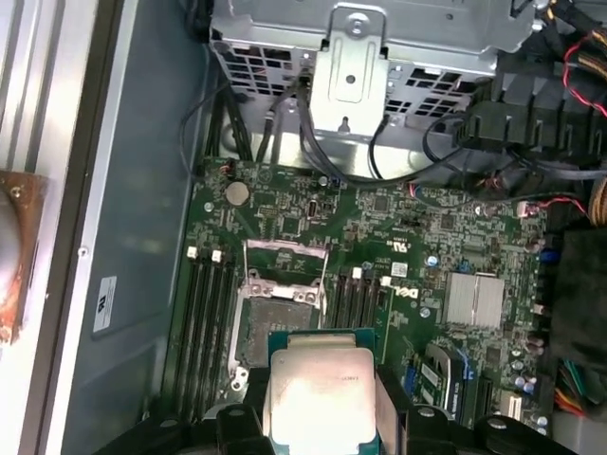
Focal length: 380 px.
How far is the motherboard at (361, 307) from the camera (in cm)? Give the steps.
Real span ≈ 30.3 cm
Opposite edges: (177, 286), (533, 328)
Span in the image = √((533 - 177)² + (328 - 286)²) = 358 px
Depth = focal length × real span / span in the image = 380 × 30.3 / 358 = 32.2 cm
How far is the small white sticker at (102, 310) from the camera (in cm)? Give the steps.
Real span ≈ 3.0 cm
Opposite edges: (100, 329), (108, 277)
Span in the image = √((108 - 100)² + (329 - 277)²) = 53 px
Depth = focal length × real span / span in the image = 380 × 3.0 / 53 = 21.5 cm
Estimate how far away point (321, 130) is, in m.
0.25
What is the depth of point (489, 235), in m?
0.32
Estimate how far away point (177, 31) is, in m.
0.25
